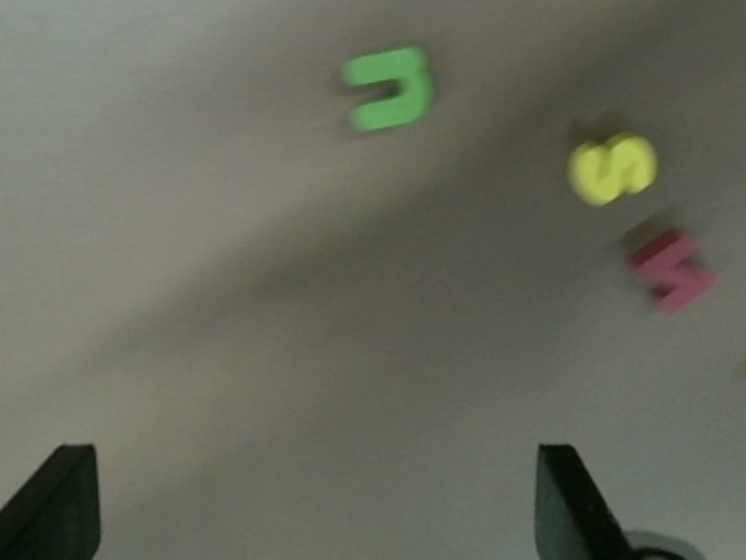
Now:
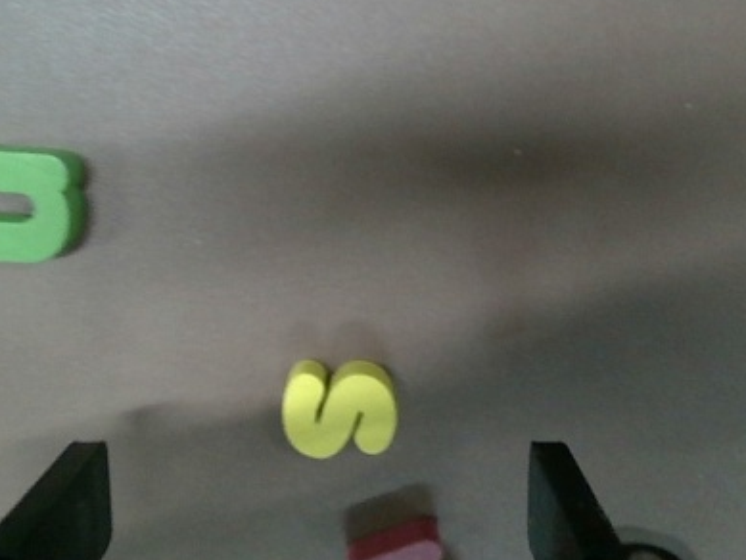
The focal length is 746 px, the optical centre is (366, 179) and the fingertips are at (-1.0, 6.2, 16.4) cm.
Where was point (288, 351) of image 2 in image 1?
[569, 140]
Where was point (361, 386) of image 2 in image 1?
[630, 146]
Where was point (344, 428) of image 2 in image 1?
[620, 179]
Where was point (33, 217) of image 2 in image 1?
[405, 92]
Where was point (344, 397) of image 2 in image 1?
[618, 157]
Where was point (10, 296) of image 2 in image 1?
[392, 151]
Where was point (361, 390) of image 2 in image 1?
[630, 149]
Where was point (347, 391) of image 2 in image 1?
[620, 152]
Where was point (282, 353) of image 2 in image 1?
[566, 142]
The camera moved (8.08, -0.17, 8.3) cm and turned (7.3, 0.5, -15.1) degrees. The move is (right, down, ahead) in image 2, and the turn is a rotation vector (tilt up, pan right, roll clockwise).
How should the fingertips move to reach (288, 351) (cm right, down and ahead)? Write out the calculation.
Same point in image 1: (569, 140)
Lens distortion: small
Without the rotation = (569, 140) rotated by (-7.3, -0.5, 15.1) degrees = (554, 288)
Parallax in x = 554 - 288 = 266 px
Pixels from centre = 554 - 366 = 188 px
Depth = (focal length * move right - pixels from centre * move ahead) / parallax = (746 * 8.08 - 188 * 8.3) / 266 = (6027.68 - 1560.4) / 266 = 4467.28 / 266 = 16.8 cm
Right of the camera = (x - centre x) * depth / focal length = (288 - 366) * 16.8 / 746 = -1.8 cm
Down from the camera = (y - centre y) * depth / focal length = (351 - 179) * 16.8 / 746 = 3.9 cm
From the fingertips = (right, down, depth) - fingertips = (-1.8, 3.9, 16.8) - (-1.0, 6.2, 16.4) = (-0.8, -2.3, 0.4) cm
Would the fingertips close on that exact spot? no
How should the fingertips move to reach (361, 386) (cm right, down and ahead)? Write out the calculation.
Same point in image 1: (630, 146)
Lens distortion: small
Without the rotation = (630, 146) rotated by (-7.3, -0.5, 15.1) degrees = (612, 310)
Parallax in x = 612 - 361 = 251 px
Pixels from centre = 612 - 366 = 246 px
Depth = (focal length * move right - pixels from centre * move ahead) / parallax = (746 * 8.08 - 246 * 8.3) / 251 = (6027.68 - 2041.8) / 251 = 3985.88 / 251 = 15.9 cm
Right of the camera = (x - centre x) * depth / focal length = (361 - 366) * 15.9 / 746 = -0.1 cm
Down from the camera = (y - centre y) * depth / focal length = (386 - 179) * 15.9 / 746 = 4.4 cm
From the fingertips = (right, down, depth) - fingertips = (-0.1, 4.4, 15.9) - (-1.0, 6.2, 16.4) = (0.9, -1.8, -0.5) cm
Would the fingertips close on that exact spot? no
